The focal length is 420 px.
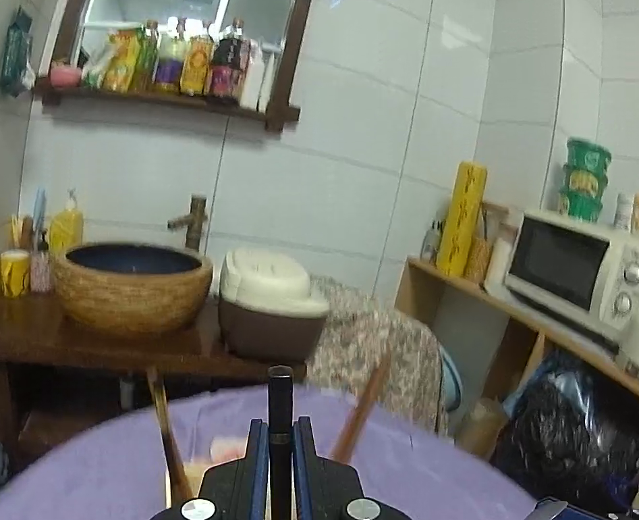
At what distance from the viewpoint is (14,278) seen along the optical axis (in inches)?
33.48

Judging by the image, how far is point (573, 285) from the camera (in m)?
0.898

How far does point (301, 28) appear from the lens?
1.113 meters

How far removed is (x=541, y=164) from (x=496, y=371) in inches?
26.25

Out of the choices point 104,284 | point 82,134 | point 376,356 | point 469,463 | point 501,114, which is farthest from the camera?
point 501,114

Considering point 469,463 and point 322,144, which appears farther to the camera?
point 322,144

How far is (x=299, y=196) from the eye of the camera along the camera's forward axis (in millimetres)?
1270

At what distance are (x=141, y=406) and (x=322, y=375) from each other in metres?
0.500

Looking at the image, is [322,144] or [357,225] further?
[357,225]

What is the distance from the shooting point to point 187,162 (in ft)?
3.705

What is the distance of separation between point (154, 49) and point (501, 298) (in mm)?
1146

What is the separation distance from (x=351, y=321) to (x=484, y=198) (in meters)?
0.733

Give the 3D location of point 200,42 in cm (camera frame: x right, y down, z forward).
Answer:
(-30.0, -60.0, 98.2)

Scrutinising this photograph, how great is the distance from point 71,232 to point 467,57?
4.749 ft

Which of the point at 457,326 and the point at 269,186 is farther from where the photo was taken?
the point at 457,326

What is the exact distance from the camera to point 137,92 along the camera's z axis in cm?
95.3

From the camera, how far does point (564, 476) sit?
67.2cm

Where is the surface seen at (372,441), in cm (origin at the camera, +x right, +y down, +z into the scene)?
(8.9, 28.1, 60.4)

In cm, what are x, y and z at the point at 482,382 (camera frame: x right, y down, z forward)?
(53.9, 37.8, 123.1)

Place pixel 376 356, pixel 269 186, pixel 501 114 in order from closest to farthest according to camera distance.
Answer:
pixel 376 356, pixel 269 186, pixel 501 114

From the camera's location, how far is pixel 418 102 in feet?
4.372

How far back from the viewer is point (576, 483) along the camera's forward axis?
0.654 meters

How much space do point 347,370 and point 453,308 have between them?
702mm
